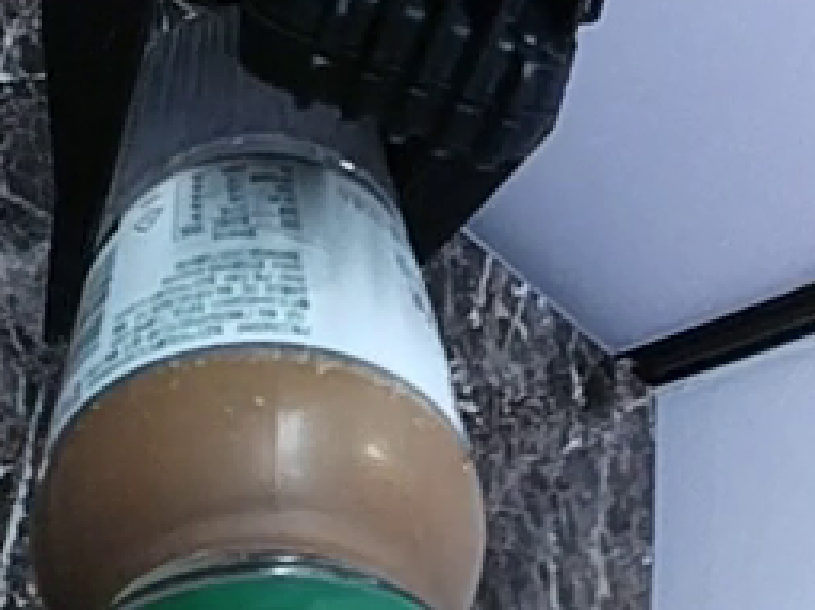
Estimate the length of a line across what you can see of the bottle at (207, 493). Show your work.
Actual span ≈ 4.5 cm
Endpoints: (39, 493), (481, 493)
Span in pixels = 481 - 39 = 442 px
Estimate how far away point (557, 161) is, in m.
0.75
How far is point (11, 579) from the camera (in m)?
0.43
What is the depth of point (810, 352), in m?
0.81
